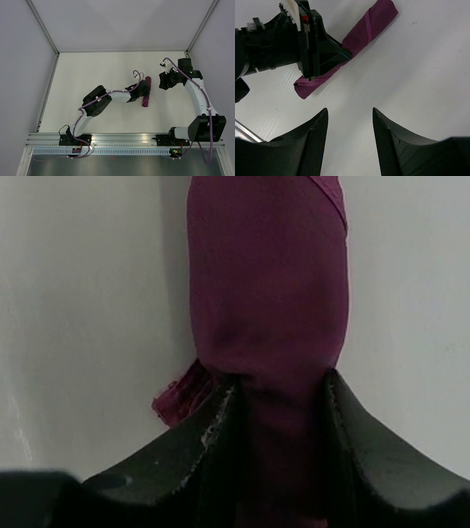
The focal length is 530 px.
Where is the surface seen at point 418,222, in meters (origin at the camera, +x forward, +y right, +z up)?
(0.184, 0.067, 0.048)

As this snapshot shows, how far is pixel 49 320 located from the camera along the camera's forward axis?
0.432 feet

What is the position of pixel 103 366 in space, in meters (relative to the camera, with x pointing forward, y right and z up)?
(0.139, -0.033, -0.003)

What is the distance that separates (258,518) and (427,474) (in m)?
0.07

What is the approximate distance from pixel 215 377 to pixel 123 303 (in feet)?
0.10

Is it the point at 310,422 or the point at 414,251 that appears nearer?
the point at 310,422

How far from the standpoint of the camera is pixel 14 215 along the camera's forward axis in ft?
0.41

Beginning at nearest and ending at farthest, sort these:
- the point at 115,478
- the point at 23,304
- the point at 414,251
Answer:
the point at 115,478 < the point at 23,304 < the point at 414,251

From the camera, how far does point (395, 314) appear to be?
183mm

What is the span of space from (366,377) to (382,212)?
5.8cm

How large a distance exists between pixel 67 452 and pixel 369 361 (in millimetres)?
100

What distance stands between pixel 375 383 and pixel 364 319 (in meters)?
0.02

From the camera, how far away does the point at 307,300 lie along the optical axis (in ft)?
0.45

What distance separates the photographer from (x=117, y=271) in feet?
0.45

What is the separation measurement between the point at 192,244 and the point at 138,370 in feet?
0.12

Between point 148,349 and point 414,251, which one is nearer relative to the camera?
point 148,349

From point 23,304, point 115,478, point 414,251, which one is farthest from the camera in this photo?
point 414,251

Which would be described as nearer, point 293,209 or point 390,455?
point 390,455

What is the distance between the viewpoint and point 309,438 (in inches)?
5.50

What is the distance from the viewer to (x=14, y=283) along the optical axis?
127 mm

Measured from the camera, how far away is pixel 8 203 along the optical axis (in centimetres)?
12.5

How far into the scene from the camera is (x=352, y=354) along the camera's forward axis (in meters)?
0.17

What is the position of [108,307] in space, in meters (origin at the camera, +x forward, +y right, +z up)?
(0.138, -0.032, 0.012)
